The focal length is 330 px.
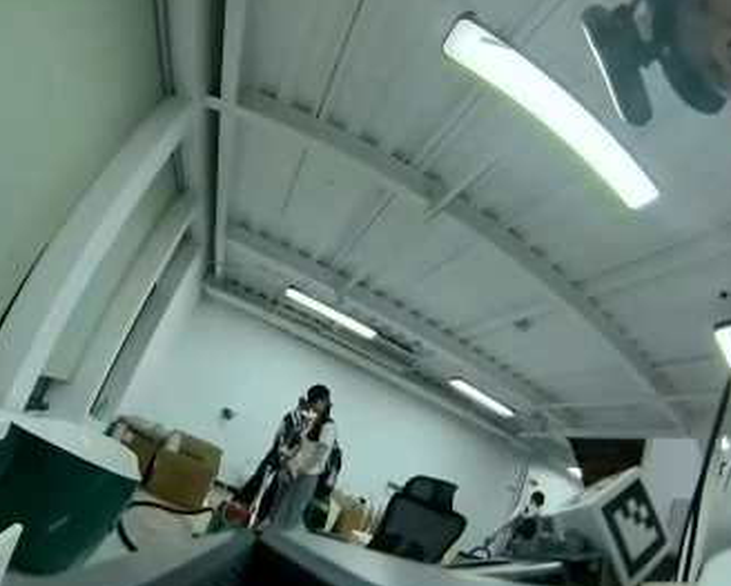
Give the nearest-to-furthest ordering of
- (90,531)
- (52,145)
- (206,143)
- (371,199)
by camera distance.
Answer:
(90,531), (52,145), (206,143), (371,199)

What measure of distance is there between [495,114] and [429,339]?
265.2 cm

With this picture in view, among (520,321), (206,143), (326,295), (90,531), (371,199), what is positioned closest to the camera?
(90,531)

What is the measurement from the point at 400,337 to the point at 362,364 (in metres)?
0.613

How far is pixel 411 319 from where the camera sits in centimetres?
401.7

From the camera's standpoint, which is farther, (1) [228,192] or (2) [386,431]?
(2) [386,431]

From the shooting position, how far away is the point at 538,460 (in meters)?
4.983

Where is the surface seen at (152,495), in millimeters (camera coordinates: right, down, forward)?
(-1779, 1740, 2152)

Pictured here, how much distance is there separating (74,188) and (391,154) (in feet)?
6.213

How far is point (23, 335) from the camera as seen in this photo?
1.009m

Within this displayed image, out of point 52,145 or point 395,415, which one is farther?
point 395,415

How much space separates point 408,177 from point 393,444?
344.3 cm

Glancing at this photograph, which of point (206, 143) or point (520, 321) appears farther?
point (520, 321)

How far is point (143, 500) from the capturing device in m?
1.959

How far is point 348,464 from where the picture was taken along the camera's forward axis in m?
4.016

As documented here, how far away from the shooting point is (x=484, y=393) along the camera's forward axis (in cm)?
435.7

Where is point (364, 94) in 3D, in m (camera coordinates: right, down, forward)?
(0.042, -1.176, 1.979)

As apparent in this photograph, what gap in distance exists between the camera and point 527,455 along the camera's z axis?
5.167m

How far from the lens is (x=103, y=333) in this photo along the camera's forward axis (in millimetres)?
1968

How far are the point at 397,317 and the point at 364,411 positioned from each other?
1.367 m

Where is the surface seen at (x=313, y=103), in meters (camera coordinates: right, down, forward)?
(-0.275, -1.220, 2.096)

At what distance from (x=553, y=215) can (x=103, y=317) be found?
10.627 feet

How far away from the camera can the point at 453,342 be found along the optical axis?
4172 mm
